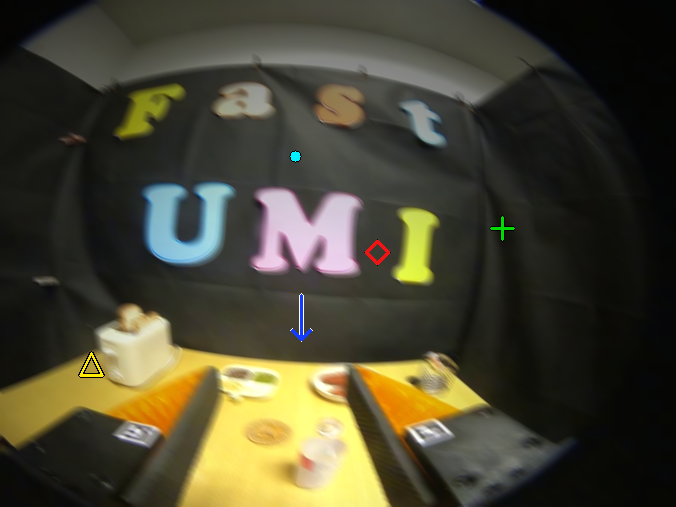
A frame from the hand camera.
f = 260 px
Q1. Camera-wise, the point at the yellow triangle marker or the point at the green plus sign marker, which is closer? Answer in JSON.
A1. {"result": "point at the yellow triangle marker"}

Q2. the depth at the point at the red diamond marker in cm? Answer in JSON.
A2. {"result_cm": 86.3}

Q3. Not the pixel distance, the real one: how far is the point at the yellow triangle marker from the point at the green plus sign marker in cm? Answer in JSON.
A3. {"result_cm": 153.2}

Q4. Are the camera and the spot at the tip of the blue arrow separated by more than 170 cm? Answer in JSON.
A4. {"result": false}

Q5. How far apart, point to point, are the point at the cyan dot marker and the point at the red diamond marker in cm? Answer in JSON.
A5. {"result_cm": 46.4}

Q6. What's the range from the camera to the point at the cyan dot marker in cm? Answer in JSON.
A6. {"result_cm": 81.8}

